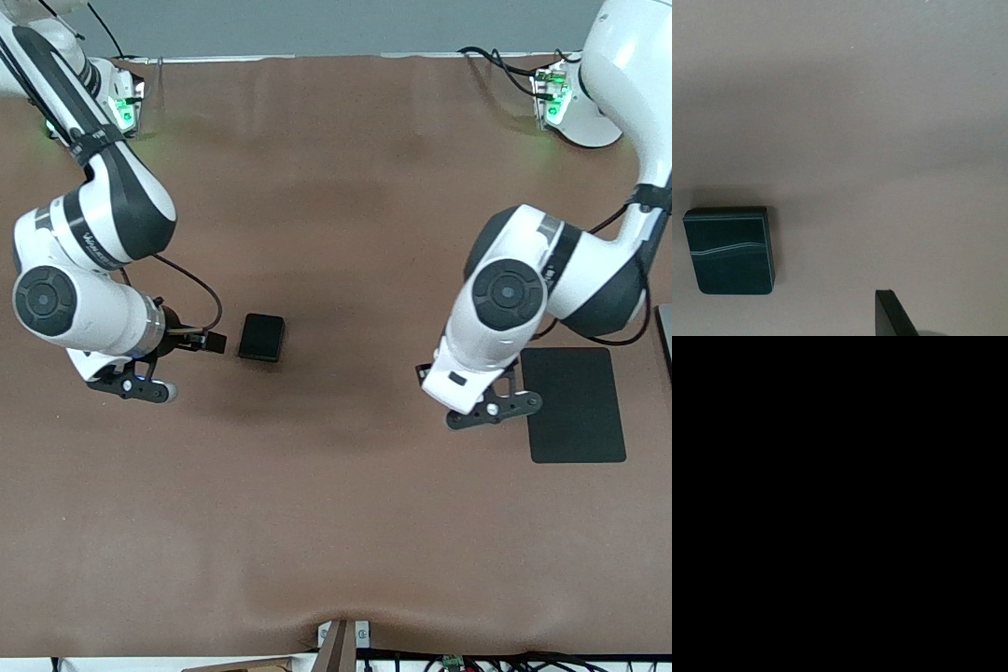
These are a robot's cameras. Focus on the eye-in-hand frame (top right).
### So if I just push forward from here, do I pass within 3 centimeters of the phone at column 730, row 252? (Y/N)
N.

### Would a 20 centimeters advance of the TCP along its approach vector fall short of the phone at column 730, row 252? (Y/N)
N.

